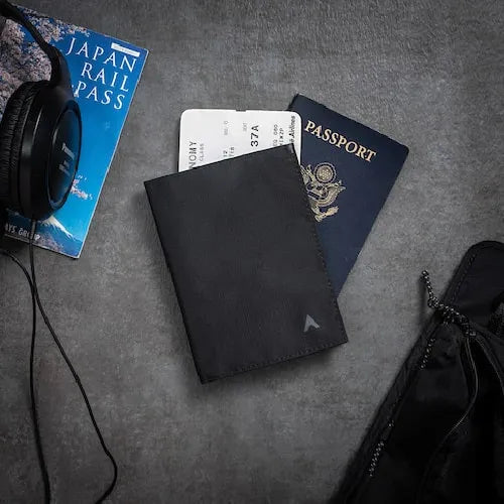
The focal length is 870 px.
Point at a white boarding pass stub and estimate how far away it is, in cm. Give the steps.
Position in the image: (234, 134)
Endpoints: (179, 141), (300, 125)
Apparent size = sqrt((300 - 179)**2 + (141 - 125)**2) = 122 px
True size ~ 8.5 cm
Distance from the camera = focal length * true size / apparent size = 870 * 8.5 / 122 = 60.6 cm
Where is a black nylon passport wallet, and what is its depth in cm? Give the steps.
Position in the image: (246, 262)
Endpoints: (216, 163), (274, 361)
Apparent size = sqrt((274 - 216)**2 + (361 - 163)**2) = 206 px
True size ~ 13.8 cm
Distance from the camera = focal length * true size / apparent size = 870 * 13.8 / 206 = 58.3 cm
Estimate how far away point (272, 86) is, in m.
0.608
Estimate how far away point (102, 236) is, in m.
0.596
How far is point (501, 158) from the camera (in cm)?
60.8
